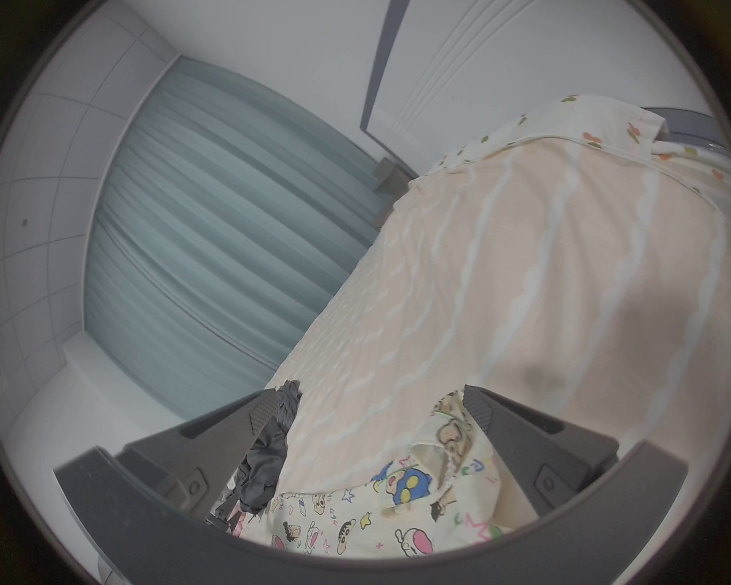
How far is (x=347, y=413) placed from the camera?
33.5 centimetres

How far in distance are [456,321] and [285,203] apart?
132.4cm

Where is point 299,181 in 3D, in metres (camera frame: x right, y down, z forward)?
(-0.441, -0.739, 1.174)

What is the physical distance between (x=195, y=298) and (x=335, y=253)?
1187 millimetres

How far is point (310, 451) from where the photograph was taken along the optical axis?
0.35 meters

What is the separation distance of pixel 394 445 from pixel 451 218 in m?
0.30

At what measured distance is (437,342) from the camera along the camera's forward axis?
0.25 m

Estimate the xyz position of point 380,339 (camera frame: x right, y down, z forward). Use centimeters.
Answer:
(3.2, 9.4, 39.2)

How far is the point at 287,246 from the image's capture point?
50.42 inches

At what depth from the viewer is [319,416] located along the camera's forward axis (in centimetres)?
41.7

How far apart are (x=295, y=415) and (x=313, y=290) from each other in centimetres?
95.5

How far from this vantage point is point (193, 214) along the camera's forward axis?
1.09 m

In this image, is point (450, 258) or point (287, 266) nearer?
point (450, 258)

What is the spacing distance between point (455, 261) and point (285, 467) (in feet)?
1.99

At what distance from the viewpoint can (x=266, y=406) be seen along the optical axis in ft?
0.26

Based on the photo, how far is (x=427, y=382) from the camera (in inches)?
9.03

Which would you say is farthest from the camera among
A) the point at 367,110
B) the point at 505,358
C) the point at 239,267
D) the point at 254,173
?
the point at 239,267

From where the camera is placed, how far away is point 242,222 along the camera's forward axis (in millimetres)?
1179

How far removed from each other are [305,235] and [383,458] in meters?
1.30

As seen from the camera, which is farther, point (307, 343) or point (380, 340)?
point (307, 343)

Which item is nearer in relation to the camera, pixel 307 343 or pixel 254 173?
pixel 307 343

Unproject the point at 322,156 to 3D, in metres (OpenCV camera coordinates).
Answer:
(-0.285, -0.909, 1.149)

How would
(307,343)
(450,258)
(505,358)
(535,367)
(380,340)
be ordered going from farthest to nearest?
(307,343)
(380,340)
(450,258)
(505,358)
(535,367)
